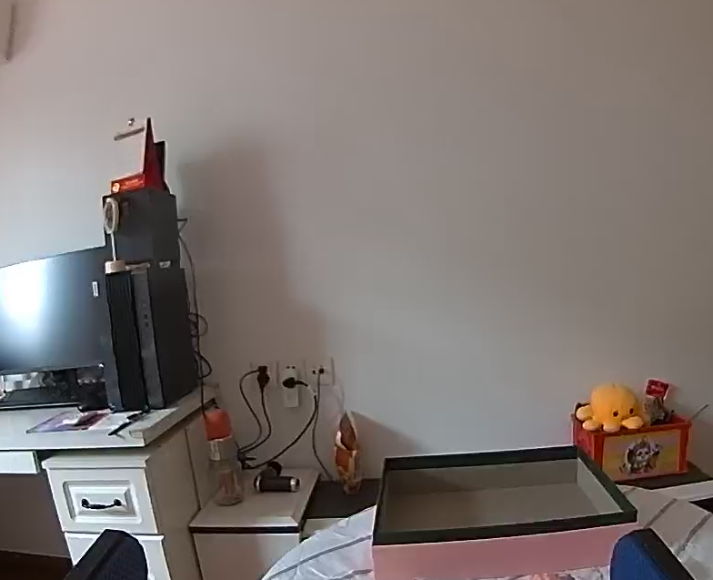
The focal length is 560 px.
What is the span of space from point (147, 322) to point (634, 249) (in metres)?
1.418

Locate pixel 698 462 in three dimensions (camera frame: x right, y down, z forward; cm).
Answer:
(115.5, 54.4, 156.5)

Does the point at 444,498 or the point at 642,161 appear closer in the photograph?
the point at 444,498

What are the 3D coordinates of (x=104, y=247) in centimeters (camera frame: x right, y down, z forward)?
(-74.4, -14.4, 154.4)

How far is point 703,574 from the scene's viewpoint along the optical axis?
42.2cm

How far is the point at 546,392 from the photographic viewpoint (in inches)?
63.13

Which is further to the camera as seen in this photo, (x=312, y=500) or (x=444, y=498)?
(x=312, y=500)

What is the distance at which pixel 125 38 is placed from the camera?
1.710 m

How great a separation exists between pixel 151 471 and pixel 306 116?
3.615 feet

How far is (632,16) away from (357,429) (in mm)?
1659

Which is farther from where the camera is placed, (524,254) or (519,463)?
(524,254)

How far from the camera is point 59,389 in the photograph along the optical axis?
1.586 meters

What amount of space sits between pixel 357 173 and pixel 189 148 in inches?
21.17

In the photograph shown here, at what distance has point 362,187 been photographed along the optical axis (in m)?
1.644

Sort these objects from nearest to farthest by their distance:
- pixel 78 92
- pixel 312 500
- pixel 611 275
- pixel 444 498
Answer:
pixel 444 498 < pixel 312 500 < pixel 611 275 < pixel 78 92

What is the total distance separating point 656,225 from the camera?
1.584 m

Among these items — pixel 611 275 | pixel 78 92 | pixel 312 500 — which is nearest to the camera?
pixel 312 500

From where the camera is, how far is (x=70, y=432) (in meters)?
1.178

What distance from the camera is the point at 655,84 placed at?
1586 millimetres

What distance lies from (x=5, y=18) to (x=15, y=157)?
616mm

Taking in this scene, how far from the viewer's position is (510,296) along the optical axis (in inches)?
63.49

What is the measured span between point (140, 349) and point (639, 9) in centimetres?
190.3

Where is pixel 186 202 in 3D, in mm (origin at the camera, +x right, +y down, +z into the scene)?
(-524, -281, 1680)
